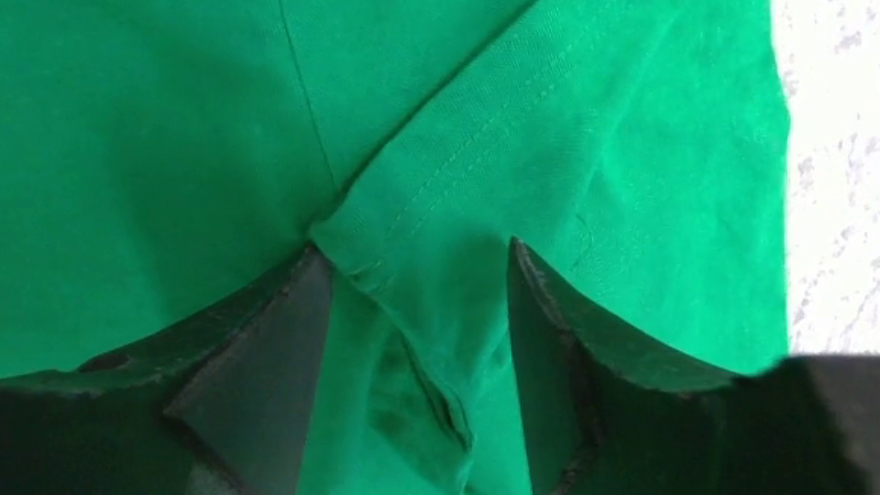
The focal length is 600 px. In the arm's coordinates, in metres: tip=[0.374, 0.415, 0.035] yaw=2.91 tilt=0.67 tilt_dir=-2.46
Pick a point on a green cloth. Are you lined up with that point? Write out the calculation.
Green cloth: at (404, 43)
Spot straight below the gripper: (414, 252)
Gap right in the picture ≈ 0.001 m
Gap up in the picture ≈ 0.051 m
Picture right, in the arm's axes = (cos(yaw), sin(yaw)) = (cos(2.91), sin(2.91)) = (-0.973, 0.230)
Picture up, in the arm's axes = (-sin(yaw), cos(yaw)) = (-0.230, -0.973)
Move = gap right × picture right + gap up × picture up = 0.001 × (-0.973, 0.230) + 0.051 × (-0.230, -0.973) = (-0.013, -0.049) m
New position = tip + move = (0.374, 0.415) + (-0.013, -0.049) = (0.361, 0.366) m
Length of the move = √((-0.013)² + (-0.049)²) = 0.051 m
Lined up (within 0.02 m)? 0.051 ≥ 0.02, so no
